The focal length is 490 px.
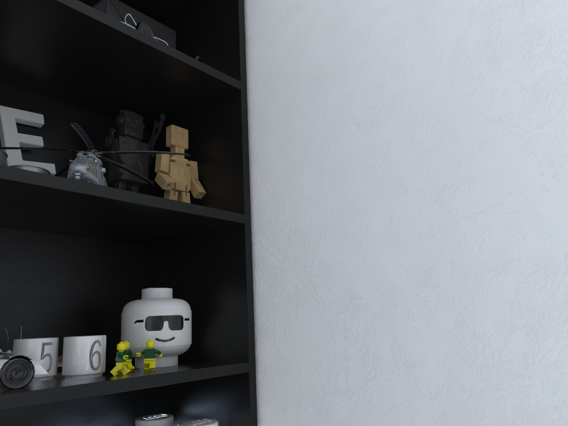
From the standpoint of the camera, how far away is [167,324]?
0.95m

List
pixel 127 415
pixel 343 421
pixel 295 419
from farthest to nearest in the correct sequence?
pixel 127 415 → pixel 295 419 → pixel 343 421

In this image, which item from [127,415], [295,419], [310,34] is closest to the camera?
[295,419]

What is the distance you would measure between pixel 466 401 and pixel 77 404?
0.78 metres

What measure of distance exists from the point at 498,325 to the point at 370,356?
22 cm

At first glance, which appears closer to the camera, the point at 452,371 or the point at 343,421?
the point at 452,371

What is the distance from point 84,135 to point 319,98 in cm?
45

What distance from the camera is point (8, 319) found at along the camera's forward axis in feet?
3.14

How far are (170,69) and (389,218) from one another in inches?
21.0

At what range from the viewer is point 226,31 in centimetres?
116

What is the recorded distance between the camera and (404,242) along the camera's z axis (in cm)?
83

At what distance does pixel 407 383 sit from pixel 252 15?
87 cm

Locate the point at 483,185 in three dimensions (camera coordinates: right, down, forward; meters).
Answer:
(0.31, -0.05, 0.76)

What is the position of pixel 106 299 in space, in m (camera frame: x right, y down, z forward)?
(-0.41, 0.19, 1.13)

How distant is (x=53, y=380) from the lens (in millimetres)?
777

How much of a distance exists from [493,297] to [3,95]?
1010 millimetres

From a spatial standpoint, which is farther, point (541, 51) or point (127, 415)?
point (127, 415)

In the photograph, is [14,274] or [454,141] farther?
[14,274]

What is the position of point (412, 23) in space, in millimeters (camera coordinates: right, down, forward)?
(231, -348, 881)

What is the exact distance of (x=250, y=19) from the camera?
1154 millimetres

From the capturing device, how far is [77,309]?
1069 mm

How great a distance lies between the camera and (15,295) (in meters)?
0.97

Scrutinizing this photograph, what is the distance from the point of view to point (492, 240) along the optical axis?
744mm
